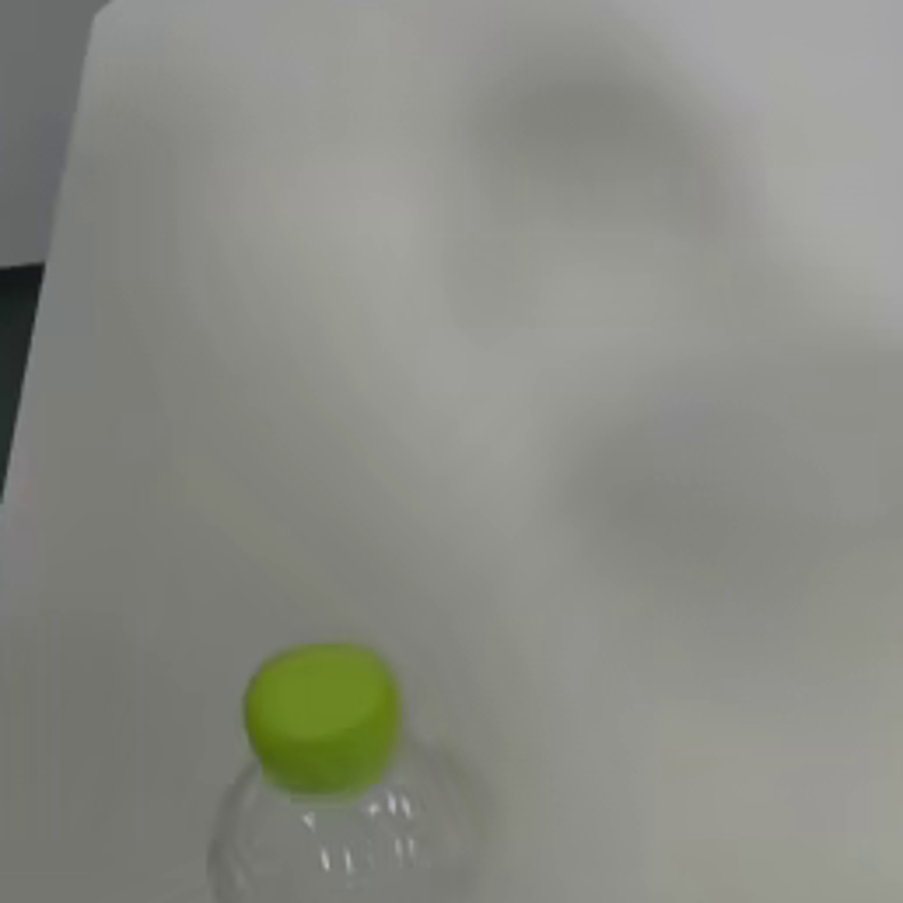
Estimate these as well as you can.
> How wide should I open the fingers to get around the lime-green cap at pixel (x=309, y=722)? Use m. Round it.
Approximately 0.03 metres.
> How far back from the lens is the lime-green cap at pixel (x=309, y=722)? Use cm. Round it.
Approximately 26 centimetres.
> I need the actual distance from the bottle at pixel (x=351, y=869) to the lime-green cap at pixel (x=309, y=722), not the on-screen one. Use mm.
Approximately 35 millimetres.
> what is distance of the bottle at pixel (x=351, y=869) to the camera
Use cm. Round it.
Approximately 28 centimetres.
